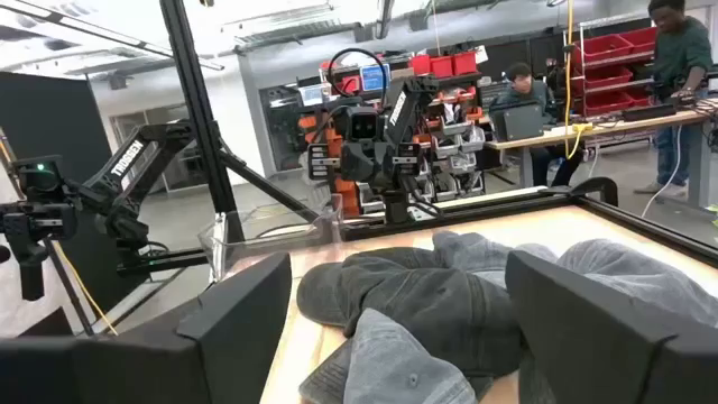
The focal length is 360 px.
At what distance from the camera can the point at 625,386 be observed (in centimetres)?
6.3

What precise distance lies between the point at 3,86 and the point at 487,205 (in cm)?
293.9

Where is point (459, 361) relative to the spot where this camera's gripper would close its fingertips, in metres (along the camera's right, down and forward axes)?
(0.079, 0.124, 0.218)

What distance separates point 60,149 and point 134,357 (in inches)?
127.45

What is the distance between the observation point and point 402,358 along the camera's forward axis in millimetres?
256

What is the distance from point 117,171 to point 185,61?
0.28 meters

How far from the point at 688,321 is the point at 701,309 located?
297 millimetres

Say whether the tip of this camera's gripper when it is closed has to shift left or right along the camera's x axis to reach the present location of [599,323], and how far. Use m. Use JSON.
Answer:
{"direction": "right", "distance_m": 0.035}

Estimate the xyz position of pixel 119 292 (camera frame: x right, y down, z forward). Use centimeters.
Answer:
(-191.8, 69.6, 285.5)

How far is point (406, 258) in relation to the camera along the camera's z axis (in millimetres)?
490

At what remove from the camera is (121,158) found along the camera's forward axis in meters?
0.77

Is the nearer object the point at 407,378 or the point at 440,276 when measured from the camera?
the point at 407,378

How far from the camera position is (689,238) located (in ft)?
1.66

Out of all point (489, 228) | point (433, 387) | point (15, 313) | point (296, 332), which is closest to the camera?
point (433, 387)

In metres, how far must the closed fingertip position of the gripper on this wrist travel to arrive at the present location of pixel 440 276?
0.28

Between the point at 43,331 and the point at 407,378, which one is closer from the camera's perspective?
the point at 407,378

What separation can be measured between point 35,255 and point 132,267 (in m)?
0.22

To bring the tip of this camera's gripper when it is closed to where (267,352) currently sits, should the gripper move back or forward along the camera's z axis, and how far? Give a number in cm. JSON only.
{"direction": "back", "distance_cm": 2.1}

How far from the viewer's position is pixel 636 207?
2.69 m

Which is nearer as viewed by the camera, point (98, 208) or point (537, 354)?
point (537, 354)

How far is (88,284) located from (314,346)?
2.81 m

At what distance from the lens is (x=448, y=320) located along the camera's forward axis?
331 millimetres

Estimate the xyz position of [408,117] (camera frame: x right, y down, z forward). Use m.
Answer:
(0.099, -0.181, 0.749)

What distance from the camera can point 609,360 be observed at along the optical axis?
0.07 m

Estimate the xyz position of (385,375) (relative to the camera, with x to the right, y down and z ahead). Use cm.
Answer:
(1.7, 11.8, 24.9)

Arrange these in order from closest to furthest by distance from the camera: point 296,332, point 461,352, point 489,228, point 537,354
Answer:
point 537,354 → point 461,352 → point 296,332 → point 489,228

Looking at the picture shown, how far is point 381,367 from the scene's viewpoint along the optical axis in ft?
0.83
